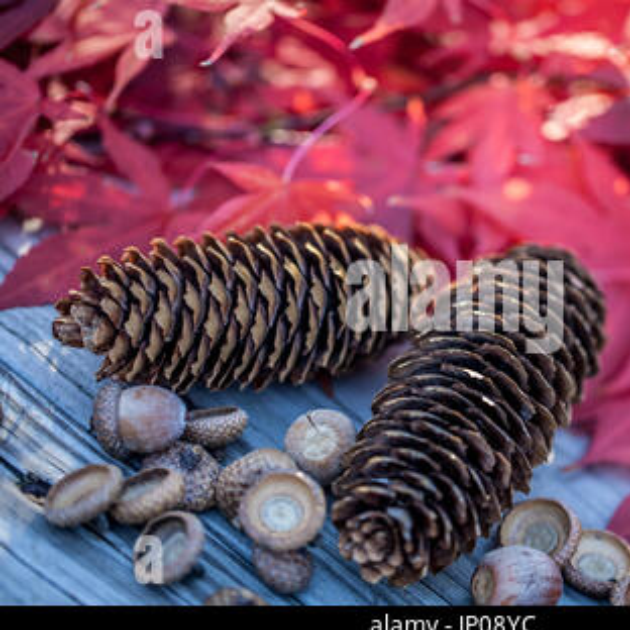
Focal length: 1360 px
Operator: Check whether the pine cone at [227, 309] measures more than 0.02 m from side to side. (yes/no)
Robot: yes
Operator: What's the range from the camera to the pine cone at [227, 309]? In m, please.
Robot: 0.336 m
